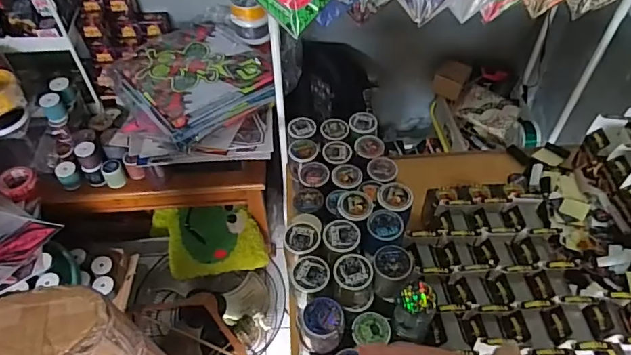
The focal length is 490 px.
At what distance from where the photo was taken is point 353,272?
685mm

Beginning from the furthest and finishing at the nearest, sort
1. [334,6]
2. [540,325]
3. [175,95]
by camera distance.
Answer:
[175,95], [334,6], [540,325]

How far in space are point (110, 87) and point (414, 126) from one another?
1167mm

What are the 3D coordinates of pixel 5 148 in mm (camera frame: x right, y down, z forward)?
(-985, -92, 1569)

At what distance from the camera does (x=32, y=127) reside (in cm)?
139.0

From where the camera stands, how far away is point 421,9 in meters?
1.23

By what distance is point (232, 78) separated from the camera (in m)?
1.42

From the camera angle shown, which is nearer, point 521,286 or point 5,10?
point 521,286

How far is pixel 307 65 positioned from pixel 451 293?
99.3 centimetres

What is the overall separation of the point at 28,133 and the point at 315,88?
2.770 feet

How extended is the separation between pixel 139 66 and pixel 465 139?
109.7 centimetres

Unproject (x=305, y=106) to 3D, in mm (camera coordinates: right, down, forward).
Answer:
(-30, -218, 1509)

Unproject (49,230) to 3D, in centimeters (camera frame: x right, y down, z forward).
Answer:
(-64.6, 12.9, 119.6)

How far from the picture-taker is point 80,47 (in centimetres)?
150.3

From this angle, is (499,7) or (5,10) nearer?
(499,7)

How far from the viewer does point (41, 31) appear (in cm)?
138.7

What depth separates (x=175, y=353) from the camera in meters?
1.52

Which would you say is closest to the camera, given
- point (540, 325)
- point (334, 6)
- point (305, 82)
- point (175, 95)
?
point (540, 325)

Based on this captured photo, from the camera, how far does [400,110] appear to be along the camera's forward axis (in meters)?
2.00

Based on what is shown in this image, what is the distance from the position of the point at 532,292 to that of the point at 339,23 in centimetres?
119.5

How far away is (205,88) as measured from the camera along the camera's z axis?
54.24 inches

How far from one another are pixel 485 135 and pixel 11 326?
1478 mm

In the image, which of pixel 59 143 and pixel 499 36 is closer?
pixel 59 143
